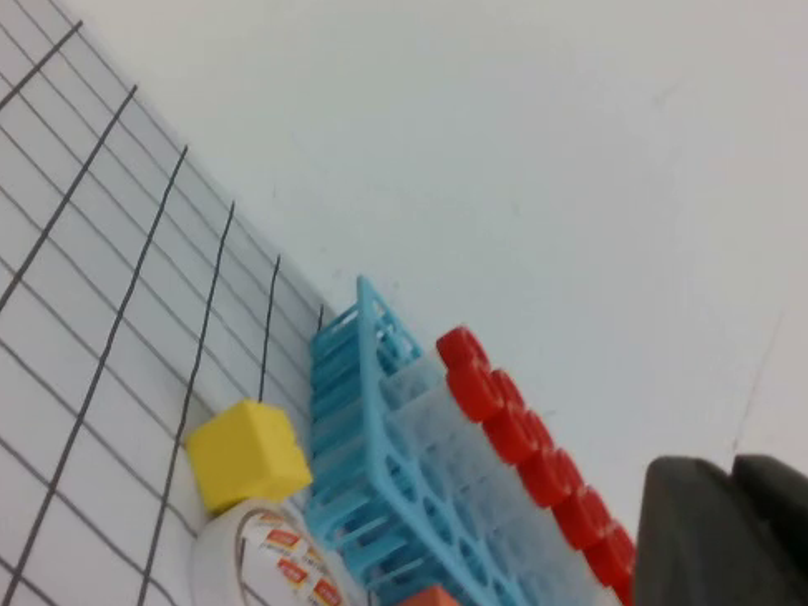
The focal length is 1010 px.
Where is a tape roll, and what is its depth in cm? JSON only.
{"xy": [261, 525], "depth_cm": 43.2}
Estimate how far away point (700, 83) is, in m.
0.623
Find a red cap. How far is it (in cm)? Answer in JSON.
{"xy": [581, 517], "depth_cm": 52.5}
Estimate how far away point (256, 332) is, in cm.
57.3
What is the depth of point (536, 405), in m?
0.738
